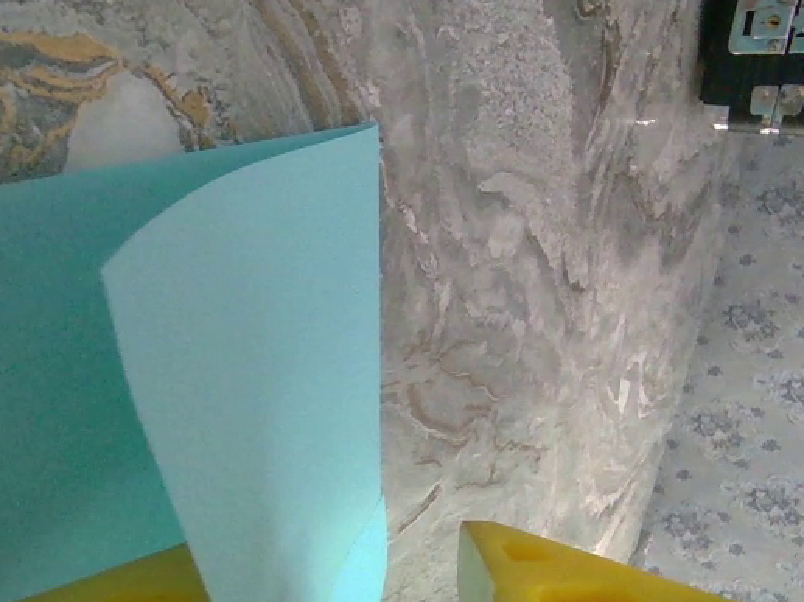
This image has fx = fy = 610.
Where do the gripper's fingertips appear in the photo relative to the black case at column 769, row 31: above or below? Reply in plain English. The gripper's fingertips appear below the black case at column 769, row 31 in the photo.
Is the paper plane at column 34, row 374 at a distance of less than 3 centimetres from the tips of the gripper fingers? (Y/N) N
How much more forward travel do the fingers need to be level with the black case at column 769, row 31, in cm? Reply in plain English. Projected onto the approach axis, the distance from the fingertips to the black case at column 769, row 31 comes to 24.7 centimetres.
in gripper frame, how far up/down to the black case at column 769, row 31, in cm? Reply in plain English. The up/down move of the end effector in its own frame that lines it up with the black case at column 769, row 31 is 7.5 centimetres up.
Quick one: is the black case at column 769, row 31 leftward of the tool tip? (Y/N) N
